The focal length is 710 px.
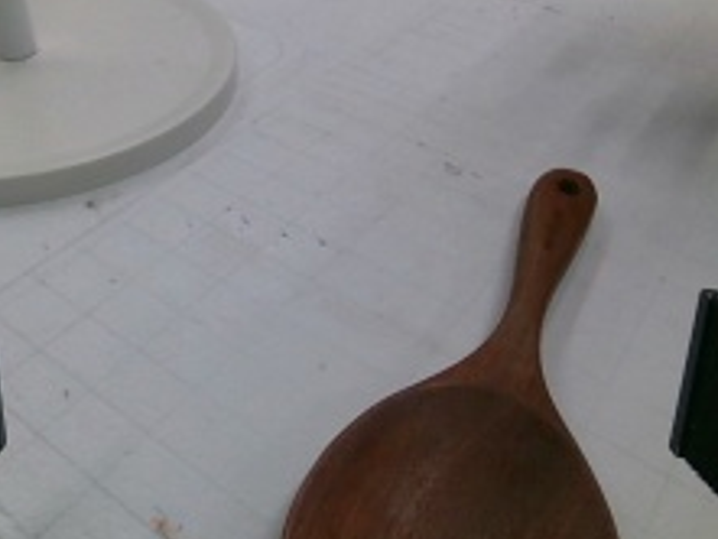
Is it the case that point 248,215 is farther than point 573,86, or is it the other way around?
point 573,86

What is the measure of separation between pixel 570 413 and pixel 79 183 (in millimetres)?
189

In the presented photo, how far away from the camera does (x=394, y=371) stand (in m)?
0.216

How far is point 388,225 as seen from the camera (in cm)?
26.7

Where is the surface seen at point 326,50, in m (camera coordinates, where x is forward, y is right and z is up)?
(0.368, -0.018, 0.114)

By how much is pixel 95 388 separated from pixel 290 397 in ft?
0.186

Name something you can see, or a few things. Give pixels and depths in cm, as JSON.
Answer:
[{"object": "wooden spoon", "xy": [479, 488], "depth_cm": 17.7}]

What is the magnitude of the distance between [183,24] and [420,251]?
187 millimetres

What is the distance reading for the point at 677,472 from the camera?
0.667 feet

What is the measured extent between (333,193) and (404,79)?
0.337ft

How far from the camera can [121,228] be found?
249mm

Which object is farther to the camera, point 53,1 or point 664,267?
point 53,1

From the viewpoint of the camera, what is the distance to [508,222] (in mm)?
277

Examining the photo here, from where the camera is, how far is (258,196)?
27.2 cm

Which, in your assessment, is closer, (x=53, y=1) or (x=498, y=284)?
(x=498, y=284)

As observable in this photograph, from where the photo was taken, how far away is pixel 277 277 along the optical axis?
24.0 cm

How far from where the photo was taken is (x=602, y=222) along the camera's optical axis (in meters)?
0.283

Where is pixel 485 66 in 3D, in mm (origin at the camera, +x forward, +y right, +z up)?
(372, 63, 104)
